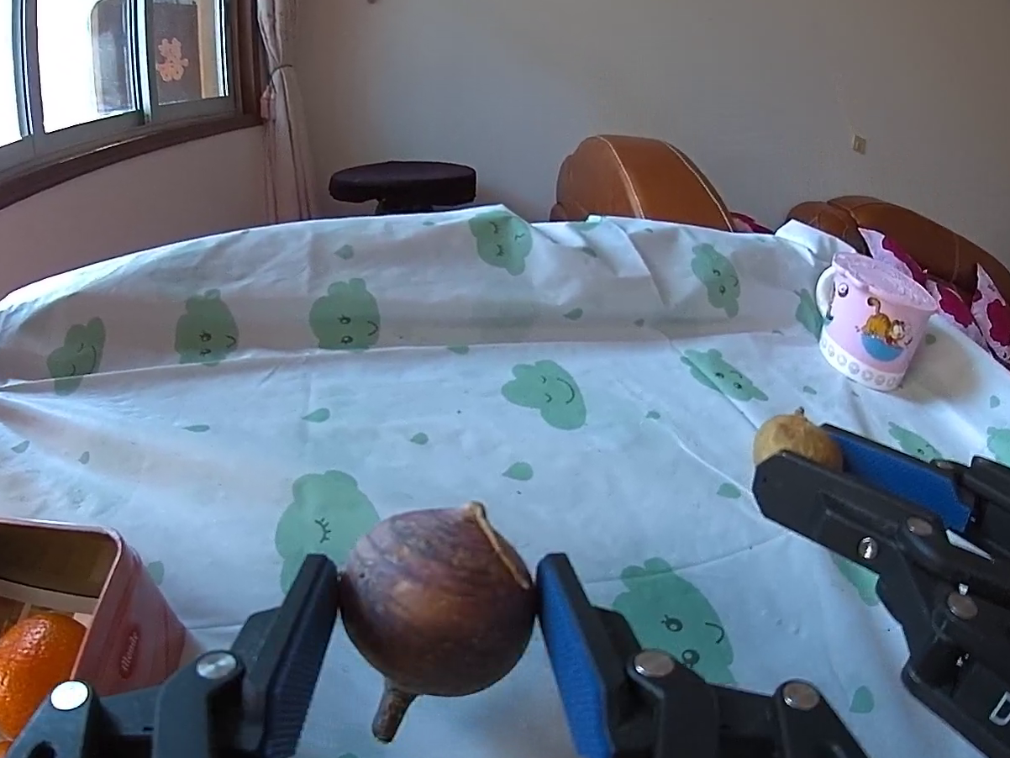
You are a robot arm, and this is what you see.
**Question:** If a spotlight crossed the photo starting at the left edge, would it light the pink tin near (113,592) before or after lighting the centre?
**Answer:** Before

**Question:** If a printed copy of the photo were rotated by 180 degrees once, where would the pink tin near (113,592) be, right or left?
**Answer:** Right

